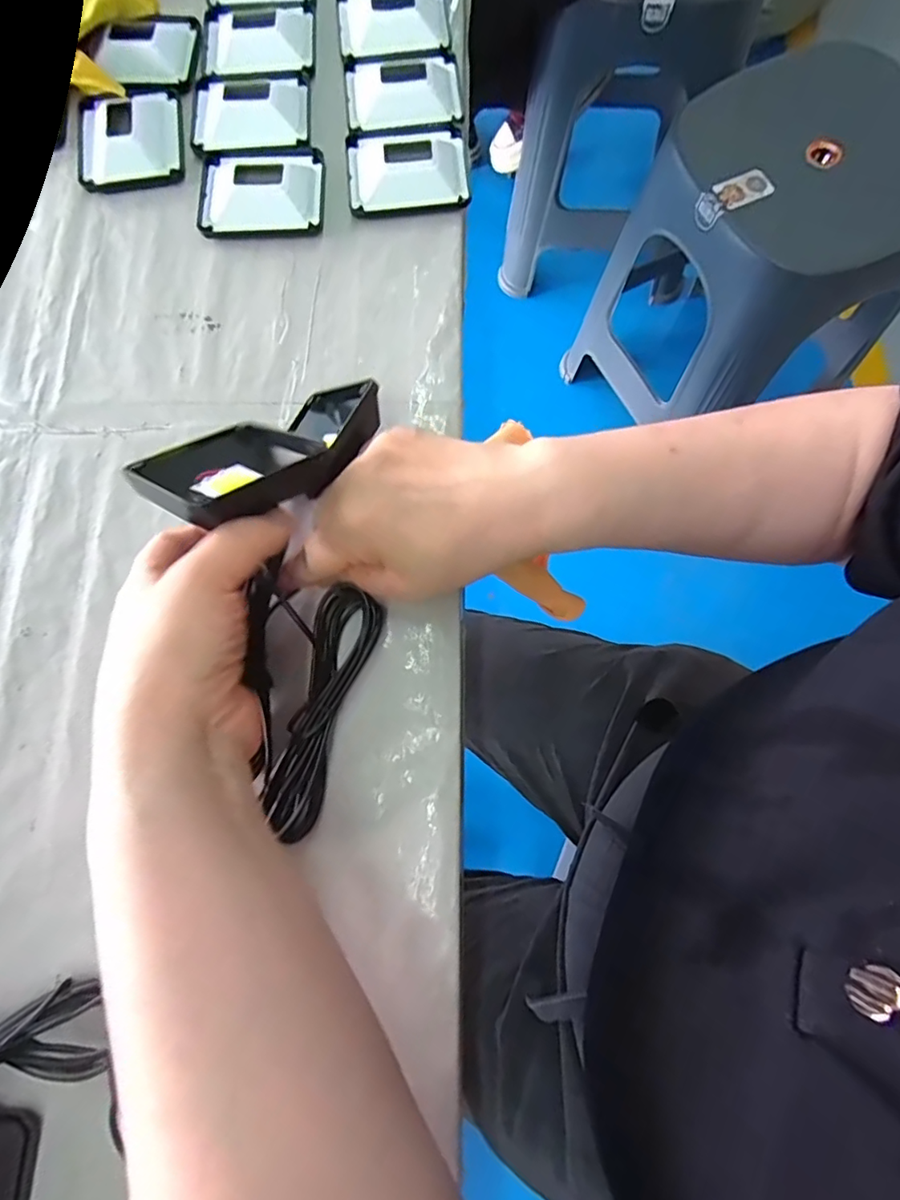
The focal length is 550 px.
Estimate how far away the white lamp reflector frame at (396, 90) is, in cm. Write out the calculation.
Opposite edges: (346, 99), (459, 90)
True size ≈ 7.6 cm
Size in the image = √((459 - 346)² + (99 - 90)²) = 113 px
Distance = focal length × true size / size in the image = 550 × 7.6 / 113 = 37.0 cm
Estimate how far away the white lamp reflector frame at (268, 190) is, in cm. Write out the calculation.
Opposite edges: (199, 197), (323, 193)
True size ≈ 8.0 cm
Size in the image = √((323 - 199)² + (197 - 193)²) = 124 px
Distance = focal length × true size / size in the image = 550 × 8.0 / 124 = 35.5 cm
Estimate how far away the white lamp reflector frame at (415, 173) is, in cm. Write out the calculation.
Opposite edges: (348, 178), (468, 169)
True size ≈ 7.8 cm
Size in the image = √((468 - 348)² + (178 - 169)²) = 120 px
Distance = focal length × true size / size in the image = 550 × 7.8 / 120 = 35.8 cm
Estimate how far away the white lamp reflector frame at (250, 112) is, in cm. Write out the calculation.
Opposite edges: (192, 119), (309, 115)
True size ≈ 7.8 cm
Size in the image = √((309 - 192)² + (119 - 115)²) = 117 px
Distance = focal length × true size / size in the image = 550 × 7.8 / 117 = 36.7 cm
